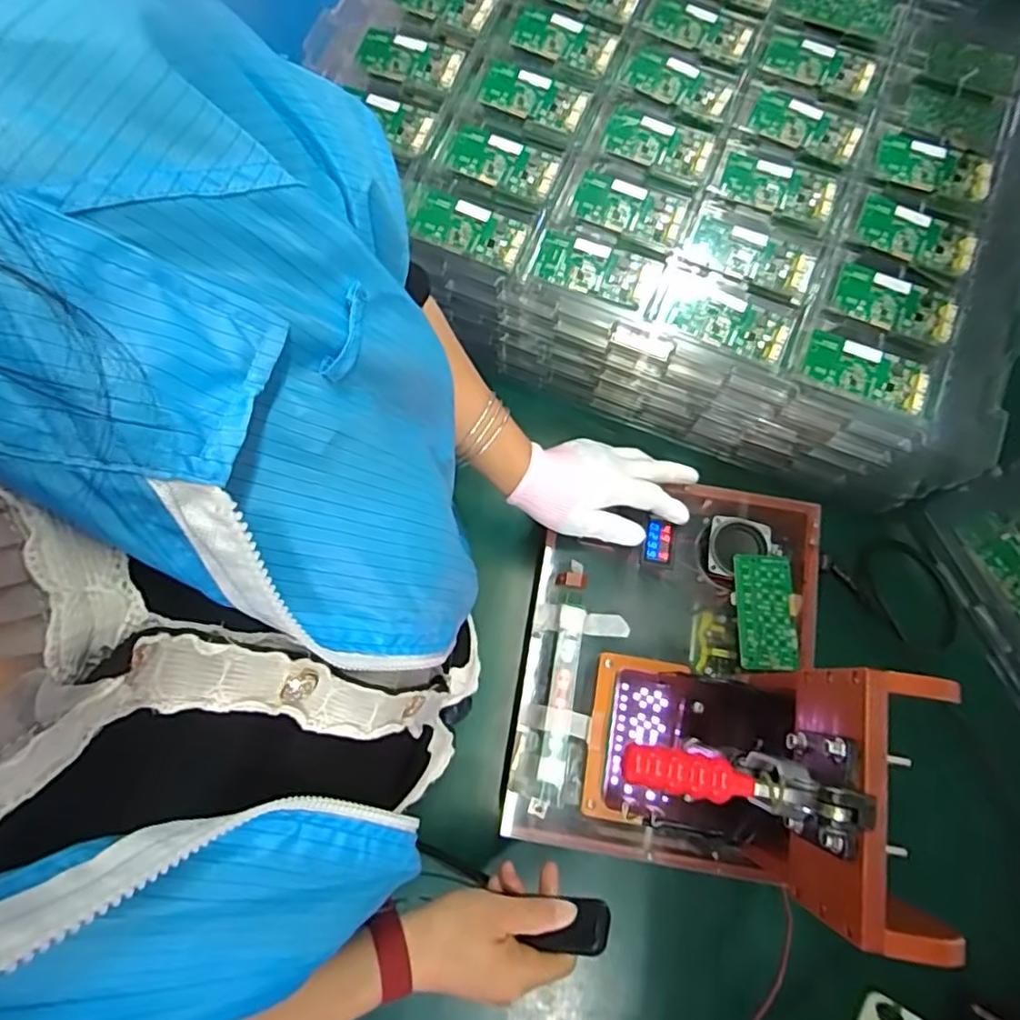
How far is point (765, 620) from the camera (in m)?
0.523
